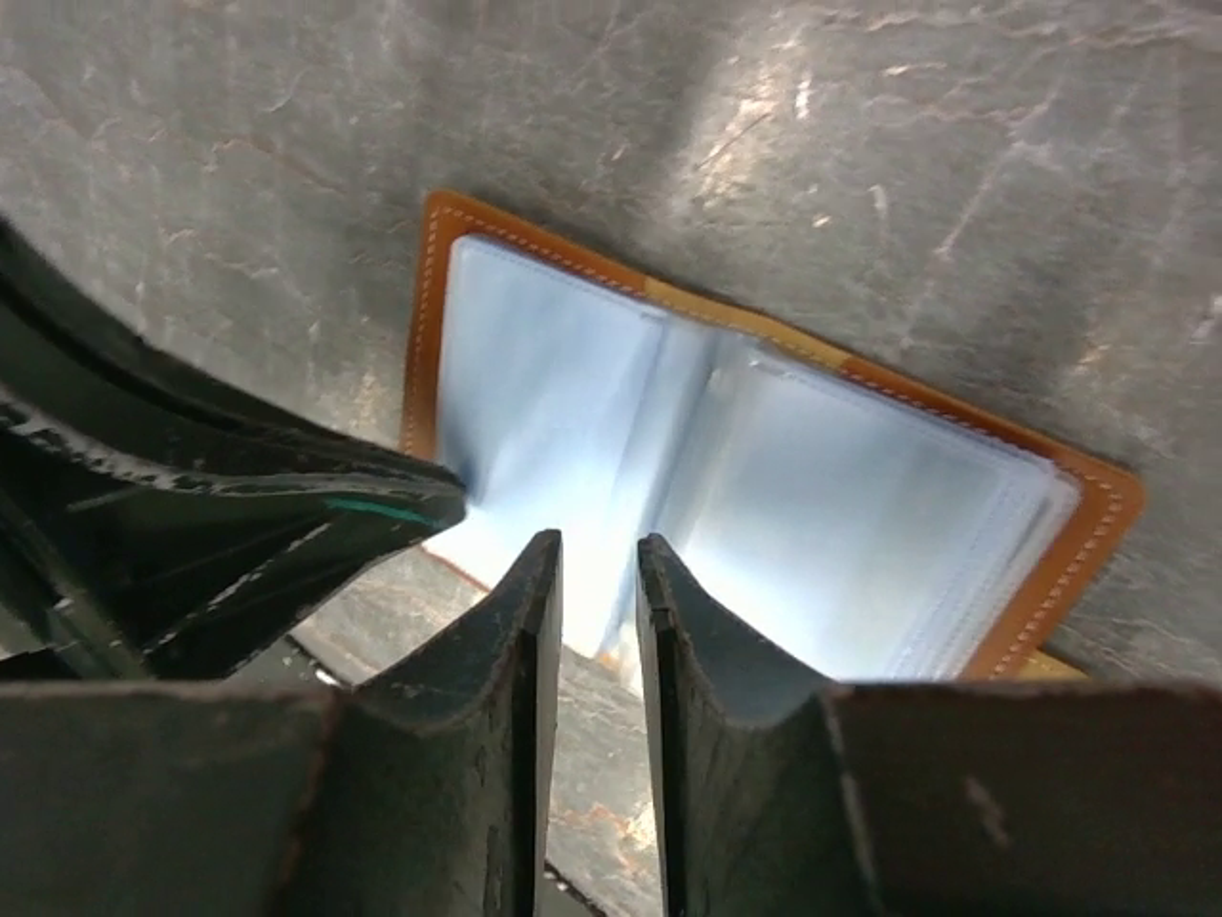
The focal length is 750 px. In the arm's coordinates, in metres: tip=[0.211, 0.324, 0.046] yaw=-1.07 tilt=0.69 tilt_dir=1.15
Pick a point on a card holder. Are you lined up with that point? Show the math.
Card holder: pixel (1062, 511)
Going straight down, the gripper lands at: (650, 501)
Error right in the image ≈ 0.081 m
Error up in the image ≈ 0.011 m
Image right, in the arm's axes = (cos(yaw), sin(yaw)) = (cos(-1.07), sin(-1.07)) = (0.480, -0.877)
Image up, in the arm's axes = (-sin(yaw), cos(yaw)) = (0.877, 0.480)
Move = error right × image right + error up × image up = 0.081 × (0.480, -0.877) + 0.011 × (0.877, 0.480) = (0.049, -0.066) m
Target = tip + move = (0.211, 0.324) + (0.049, -0.066) = (0.260, 0.258) m
Length of the move = √(0.049² + (-0.066)²) = 0.082 m
Lined up (within 0.02 m)? 0.082 ≥ 0.02, so no
